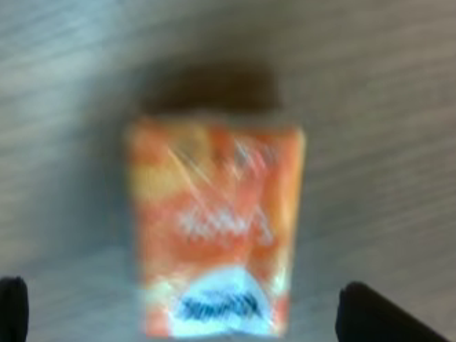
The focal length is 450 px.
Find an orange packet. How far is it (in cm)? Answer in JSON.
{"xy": [215, 173], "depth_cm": 13.2}
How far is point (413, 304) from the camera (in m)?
0.187
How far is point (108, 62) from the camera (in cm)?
15.5
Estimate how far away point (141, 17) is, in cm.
15.1
